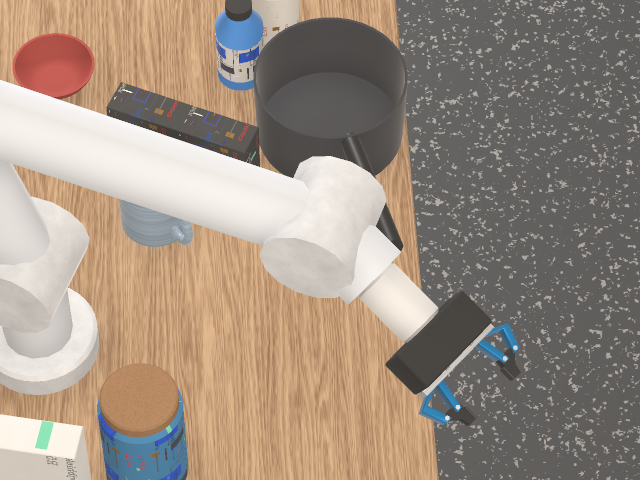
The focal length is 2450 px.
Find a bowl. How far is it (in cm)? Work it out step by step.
Pixel: (54, 65)
Edge pixels: (17, 51), (90, 75)
Size in pixels = sqrt((90 - 17)**2 + (75 - 51)**2) = 77 px
True size ~ 8.8 cm
Distance from the camera = focal length * true size / size in pixels = 2450 * 8.8 / 77 = 280.0 cm
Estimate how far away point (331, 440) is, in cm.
253.3
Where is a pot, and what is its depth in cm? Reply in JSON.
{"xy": [331, 98], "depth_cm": 278.4}
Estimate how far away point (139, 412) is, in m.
2.38
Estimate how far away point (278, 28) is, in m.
2.81
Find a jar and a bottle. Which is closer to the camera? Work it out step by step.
Jar: pixel (142, 425), depth ~ 237.0 cm
Bottle: pixel (238, 44), depth ~ 272.7 cm
Depths: 237.0 < 272.7
Answer: jar
